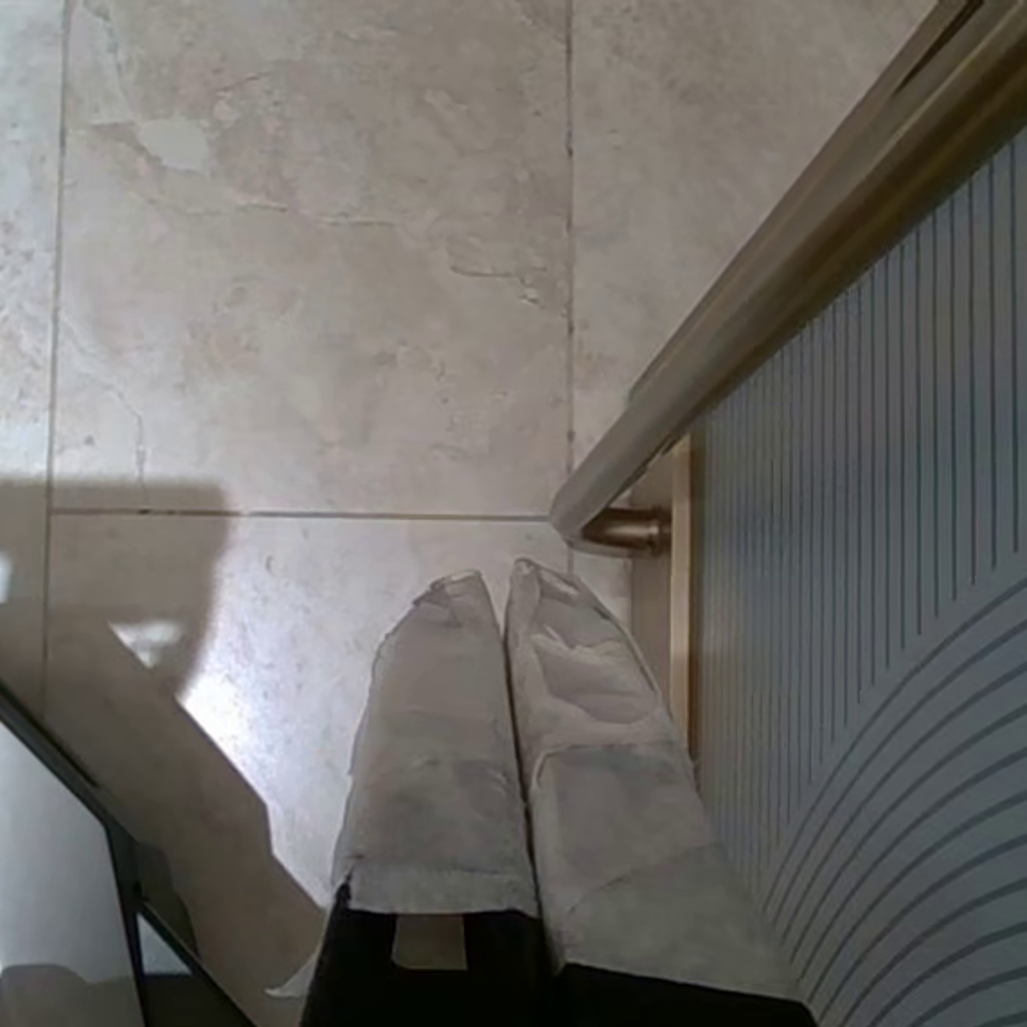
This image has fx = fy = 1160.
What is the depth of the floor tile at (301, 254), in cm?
74.2
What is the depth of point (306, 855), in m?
0.725
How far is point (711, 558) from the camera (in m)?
0.603
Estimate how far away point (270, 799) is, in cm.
72.0
